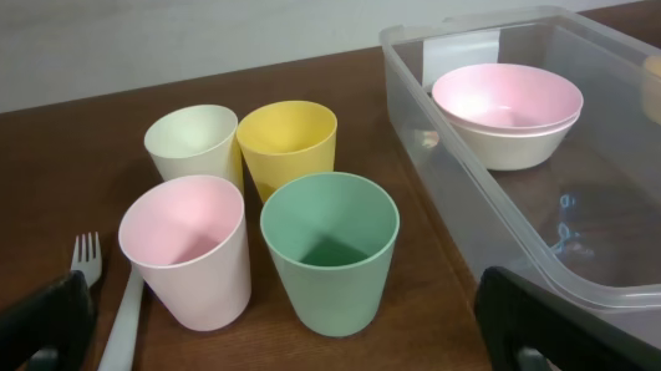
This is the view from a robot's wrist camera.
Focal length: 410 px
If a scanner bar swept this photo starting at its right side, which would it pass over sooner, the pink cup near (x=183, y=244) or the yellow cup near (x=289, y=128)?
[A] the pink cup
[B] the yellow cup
B

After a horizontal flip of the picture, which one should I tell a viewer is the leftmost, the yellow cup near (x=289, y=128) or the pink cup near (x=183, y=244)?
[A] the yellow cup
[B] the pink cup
A

